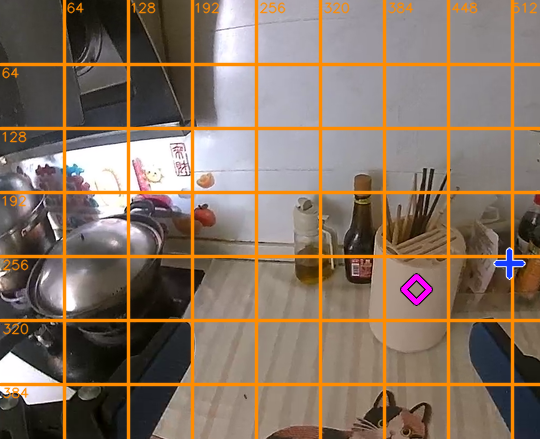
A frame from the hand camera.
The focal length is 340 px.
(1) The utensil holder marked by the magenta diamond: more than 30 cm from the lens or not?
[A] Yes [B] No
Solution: A
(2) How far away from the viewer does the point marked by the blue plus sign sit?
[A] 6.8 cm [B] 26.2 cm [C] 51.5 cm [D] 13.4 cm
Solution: C
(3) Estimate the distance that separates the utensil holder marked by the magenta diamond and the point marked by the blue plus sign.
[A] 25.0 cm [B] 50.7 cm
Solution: A
